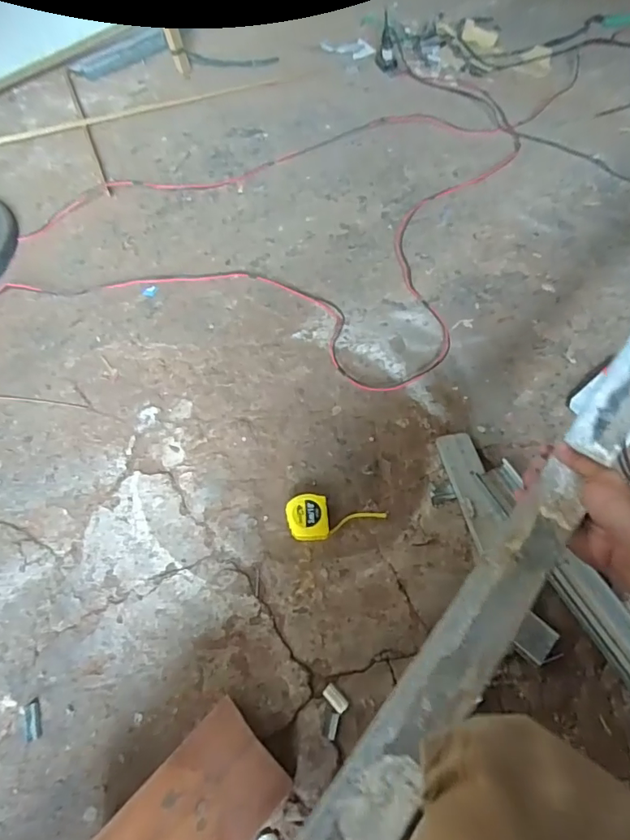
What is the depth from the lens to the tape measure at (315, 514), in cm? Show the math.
Opposite edges: (287, 525), (386, 513)
Real span across the line of sight ≈ 14.5 cm
Apparent span = sqrt((386 - 287)^2 + (525 - 513)^2) = 100 px
Focal length ≈ 480 px
Distance from the camera = focal length * real span / apparent span = 480 * 14.5 / 100 = 69.6 cm
